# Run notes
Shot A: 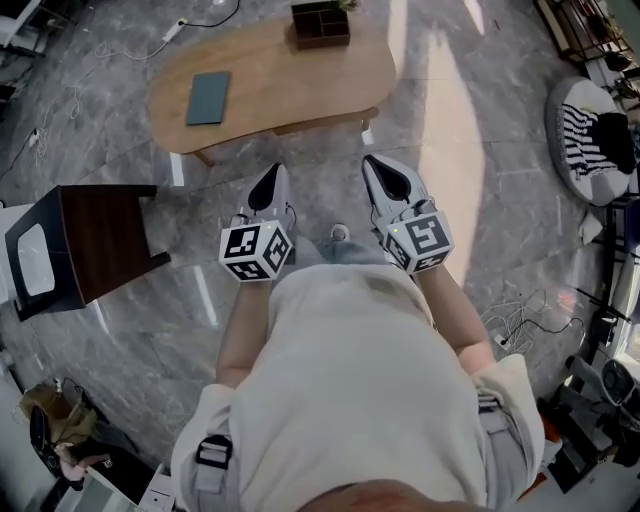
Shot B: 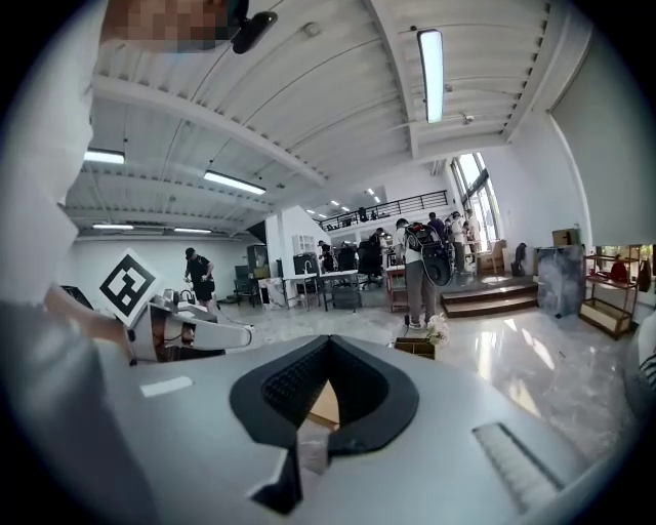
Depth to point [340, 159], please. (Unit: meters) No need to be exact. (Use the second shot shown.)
2.5 meters
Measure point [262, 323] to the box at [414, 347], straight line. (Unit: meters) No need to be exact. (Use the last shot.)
2.8 meters
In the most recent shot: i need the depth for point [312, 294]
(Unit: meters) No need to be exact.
3.7 meters
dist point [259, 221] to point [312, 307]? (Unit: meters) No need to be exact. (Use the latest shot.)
3.0 meters
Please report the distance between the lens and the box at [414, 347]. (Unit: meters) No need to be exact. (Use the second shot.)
0.6 meters
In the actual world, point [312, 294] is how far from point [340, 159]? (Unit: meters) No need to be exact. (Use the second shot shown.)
3.0 meters
